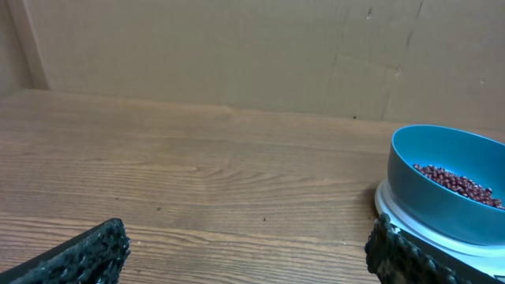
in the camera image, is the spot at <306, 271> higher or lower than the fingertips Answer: The spot at <306, 271> is lower in the camera image.
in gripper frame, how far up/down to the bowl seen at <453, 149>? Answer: Move 0.091 m down.
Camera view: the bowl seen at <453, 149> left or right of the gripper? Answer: My answer: right.
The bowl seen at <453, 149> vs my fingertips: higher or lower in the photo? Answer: In the photo, the bowl seen at <453, 149> appears higher than the fingertips.
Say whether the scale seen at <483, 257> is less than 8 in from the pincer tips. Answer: no
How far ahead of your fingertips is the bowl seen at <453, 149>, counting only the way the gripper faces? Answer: Looks like 0.242 m.
